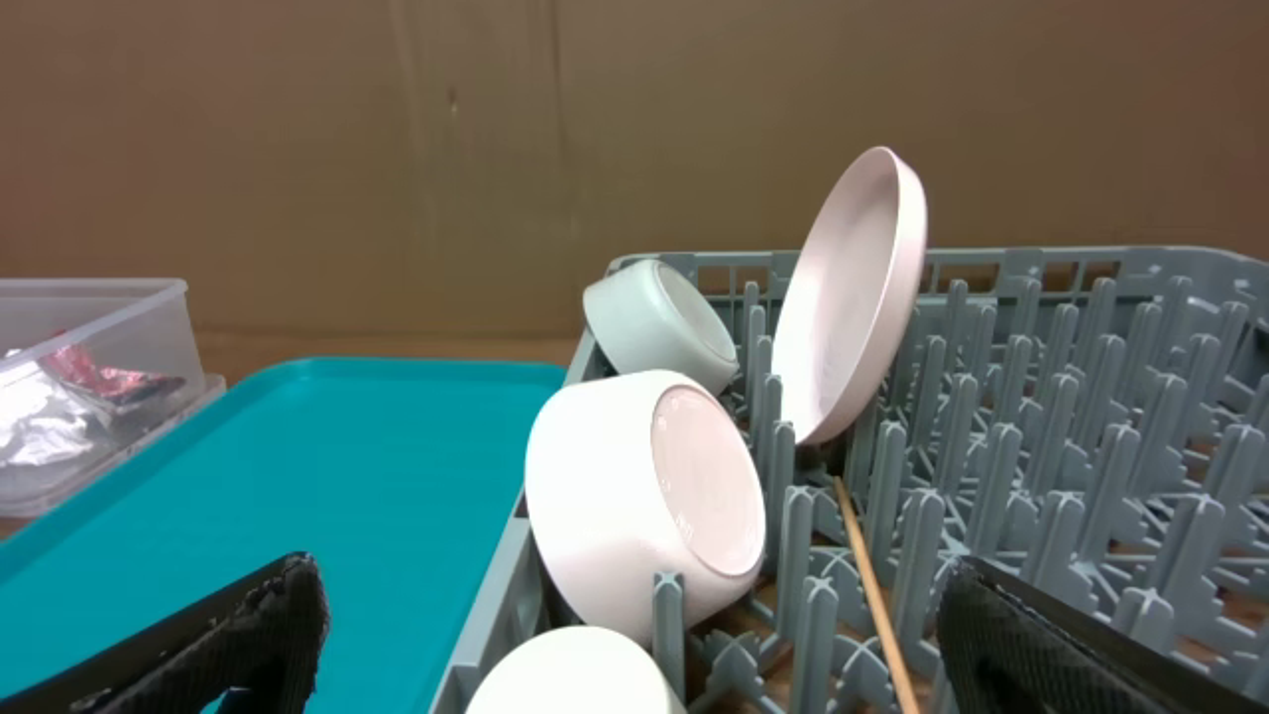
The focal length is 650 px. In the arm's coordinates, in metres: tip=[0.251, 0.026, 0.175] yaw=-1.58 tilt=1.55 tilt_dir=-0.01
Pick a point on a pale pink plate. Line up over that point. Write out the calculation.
Pale pink plate: pixel (857, 274)
Going straight down, the gripper lands: below the picture
Error right in the picture ≈ 0.142 m
Error up in the picture ≈ 0.321 m
Picture right, in the arm's axes = (cos(yaw), sin(yaw)) = (cos(-1.58), sin(-1.58)) = (-0.009, -1.000)
Picture up, in the arm's axes = (-sin(yaw), cos(yaw)) = (1.000, -0.009)
Move = error right · picture right + error up · picture up = 0.142 · (-0.009, -1.000) + 0.321 · (1.000, -0.009) = (0.320, -0.145) m
Goal = tip + move = (0.251, 0.026) + (0.320, -0.145) = (0.571, -0.119) m
Distance to move = √(0.320² + (-0.145)²) = 0.351 m
Lined up to begin with (within 0.02 m)? 0.351 ≥ 0.02, so no
